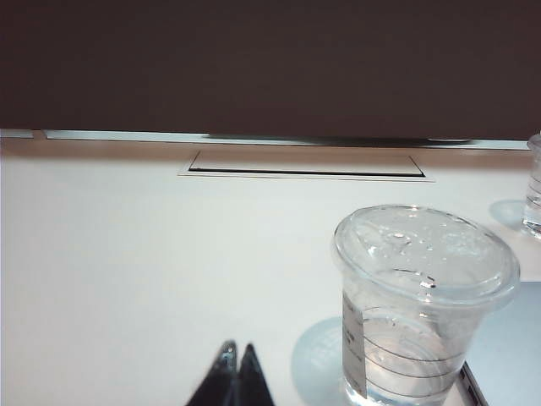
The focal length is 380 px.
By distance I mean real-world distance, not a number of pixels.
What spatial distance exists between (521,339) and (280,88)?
1.800 feet

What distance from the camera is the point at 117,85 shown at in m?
0.72

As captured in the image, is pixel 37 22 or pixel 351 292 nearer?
pixel 351 292

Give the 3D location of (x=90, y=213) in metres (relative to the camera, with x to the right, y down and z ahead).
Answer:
(-0.246, 0.012, 0.505)

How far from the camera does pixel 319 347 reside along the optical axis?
0.31 metres

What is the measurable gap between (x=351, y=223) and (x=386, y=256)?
0.03 metres

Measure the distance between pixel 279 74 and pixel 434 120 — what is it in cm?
30.0

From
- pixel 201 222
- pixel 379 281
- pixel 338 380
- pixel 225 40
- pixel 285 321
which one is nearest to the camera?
pixel 379 281

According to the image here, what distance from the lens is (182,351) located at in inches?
11.89

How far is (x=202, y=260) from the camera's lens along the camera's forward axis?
1.354 feet

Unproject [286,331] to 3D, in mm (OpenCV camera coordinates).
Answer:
(7, 106, 321)

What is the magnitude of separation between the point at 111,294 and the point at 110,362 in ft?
0.27

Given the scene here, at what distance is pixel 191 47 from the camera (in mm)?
674

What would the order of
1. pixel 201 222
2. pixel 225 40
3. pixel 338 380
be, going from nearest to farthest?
pixel 338 380 < pixel 201 222 < pixel 225 40

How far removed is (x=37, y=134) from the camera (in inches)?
30.67

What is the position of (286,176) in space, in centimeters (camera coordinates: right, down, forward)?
(1.5, -4.5, 61.9)

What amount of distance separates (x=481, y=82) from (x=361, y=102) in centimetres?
20.7

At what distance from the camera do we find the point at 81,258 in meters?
0.41

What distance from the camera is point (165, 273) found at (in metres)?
0.39

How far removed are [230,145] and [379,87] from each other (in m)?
0.30

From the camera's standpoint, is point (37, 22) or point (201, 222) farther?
point (37, 22)

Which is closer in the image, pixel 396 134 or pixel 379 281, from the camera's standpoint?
pixel 379 281

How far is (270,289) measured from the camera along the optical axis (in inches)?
14.54
